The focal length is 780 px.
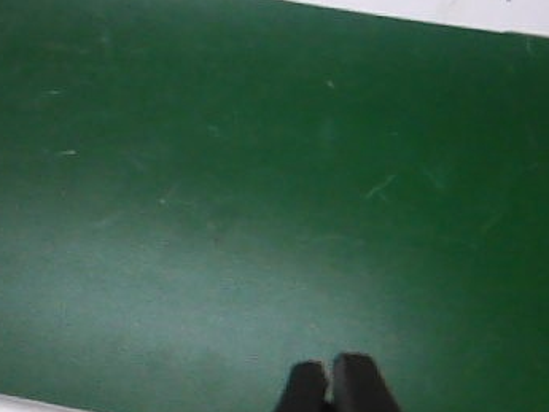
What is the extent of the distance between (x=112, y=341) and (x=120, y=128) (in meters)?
0.072

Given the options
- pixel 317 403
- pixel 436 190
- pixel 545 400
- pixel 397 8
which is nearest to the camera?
pixel 317 403

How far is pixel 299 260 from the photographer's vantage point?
248 mm

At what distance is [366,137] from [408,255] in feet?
0.138

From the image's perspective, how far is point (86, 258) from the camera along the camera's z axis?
0.256m

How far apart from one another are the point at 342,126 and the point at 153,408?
0.107 metres

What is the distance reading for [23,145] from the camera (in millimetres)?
270

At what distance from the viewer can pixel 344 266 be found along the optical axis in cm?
24.6

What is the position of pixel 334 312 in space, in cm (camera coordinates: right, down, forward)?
(1.9, 3.3, 24.1)

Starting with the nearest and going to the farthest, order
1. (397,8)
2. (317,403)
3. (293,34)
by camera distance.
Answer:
(317,403), (293,34), (397,8)

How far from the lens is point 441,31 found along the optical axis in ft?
0.873

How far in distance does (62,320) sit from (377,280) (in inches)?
3.89

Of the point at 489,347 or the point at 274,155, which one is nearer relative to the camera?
the point at 489,347

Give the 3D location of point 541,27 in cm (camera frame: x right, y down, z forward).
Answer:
(11.8, -7.9, 34.1)

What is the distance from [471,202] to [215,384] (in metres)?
0.098

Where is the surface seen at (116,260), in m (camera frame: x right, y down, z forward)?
(-0.050, 0.017, 0.254)

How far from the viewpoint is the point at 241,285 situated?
247 mm

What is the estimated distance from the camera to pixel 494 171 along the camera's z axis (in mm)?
250

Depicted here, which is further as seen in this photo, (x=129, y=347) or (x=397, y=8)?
(x=397, y=8)

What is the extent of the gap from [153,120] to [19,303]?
0.238 feet

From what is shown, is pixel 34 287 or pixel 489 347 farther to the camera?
pixel 34 287

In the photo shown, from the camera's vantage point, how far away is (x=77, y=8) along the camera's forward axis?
0.283 metres

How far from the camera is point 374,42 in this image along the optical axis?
26.8cm
